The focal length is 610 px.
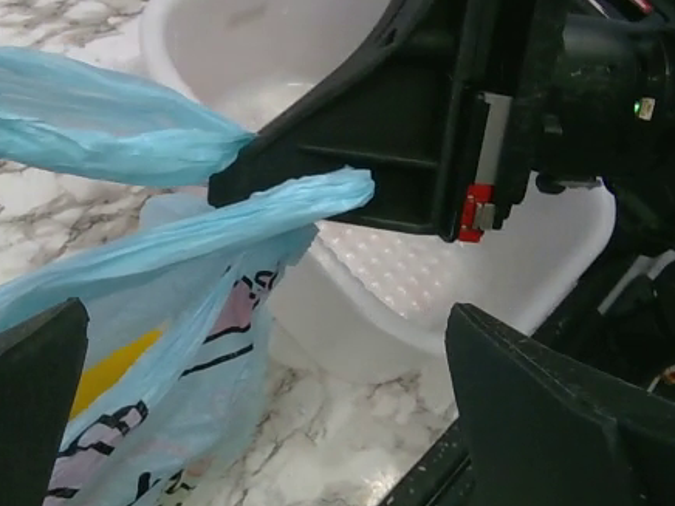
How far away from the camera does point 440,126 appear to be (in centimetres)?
20.4

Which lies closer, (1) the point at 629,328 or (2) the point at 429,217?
(2) the point at 429,217

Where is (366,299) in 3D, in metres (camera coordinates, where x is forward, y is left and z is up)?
(0.355, -0.016, -0.027)

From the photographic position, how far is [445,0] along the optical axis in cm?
19.4

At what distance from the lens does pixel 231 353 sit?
22.8cm

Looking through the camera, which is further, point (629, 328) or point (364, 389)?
point (629, 328)

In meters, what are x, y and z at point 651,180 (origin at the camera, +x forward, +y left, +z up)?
(0.232, -0.116, 0.027)

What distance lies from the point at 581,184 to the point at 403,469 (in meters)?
0.307

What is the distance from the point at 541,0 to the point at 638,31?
52 millimetres

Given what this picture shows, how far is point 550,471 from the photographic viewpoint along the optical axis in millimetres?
90

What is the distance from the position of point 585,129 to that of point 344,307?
7.45 inches

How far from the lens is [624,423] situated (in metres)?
0.080

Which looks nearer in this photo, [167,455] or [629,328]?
[167,455]

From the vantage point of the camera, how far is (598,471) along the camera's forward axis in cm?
7.6

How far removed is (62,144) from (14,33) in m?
0.480

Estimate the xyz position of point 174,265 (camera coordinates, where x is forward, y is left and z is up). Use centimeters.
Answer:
(19.2, 5.3, -0.4)

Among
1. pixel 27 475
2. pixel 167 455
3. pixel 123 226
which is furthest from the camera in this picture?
pixel 123 226

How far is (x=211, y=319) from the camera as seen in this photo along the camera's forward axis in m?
0.210

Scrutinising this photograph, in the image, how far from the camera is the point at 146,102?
0.566 feet

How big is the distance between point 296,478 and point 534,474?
1.212 feet

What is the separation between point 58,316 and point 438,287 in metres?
0.468

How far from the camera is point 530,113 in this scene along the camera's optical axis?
192mm

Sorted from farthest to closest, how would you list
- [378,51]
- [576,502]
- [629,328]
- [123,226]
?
[629,328], [123,226], [378,51], [576,502]
